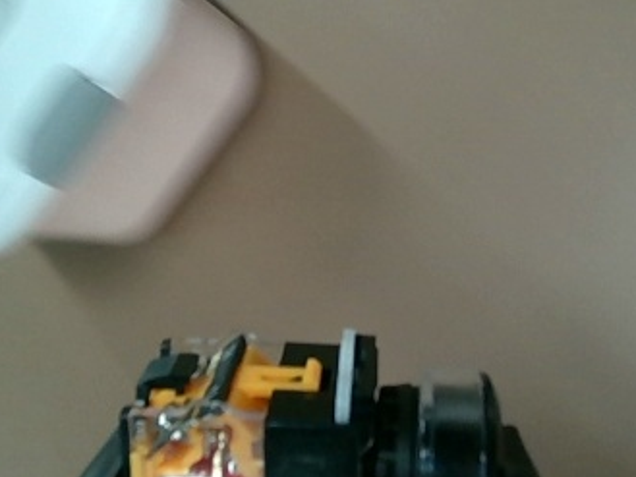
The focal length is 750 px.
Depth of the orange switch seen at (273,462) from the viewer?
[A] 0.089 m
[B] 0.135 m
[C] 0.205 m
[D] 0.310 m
[B] 0.135 m
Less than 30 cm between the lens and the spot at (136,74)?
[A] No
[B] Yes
[A] No
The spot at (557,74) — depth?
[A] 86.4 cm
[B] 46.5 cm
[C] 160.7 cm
[B] 46.5 cm
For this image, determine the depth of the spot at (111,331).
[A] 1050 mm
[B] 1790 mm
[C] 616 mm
[C] 616 mm
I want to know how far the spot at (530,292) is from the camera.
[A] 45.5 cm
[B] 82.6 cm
[A] 45.5 cm
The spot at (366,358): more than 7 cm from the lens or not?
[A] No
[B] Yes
[B] Yes
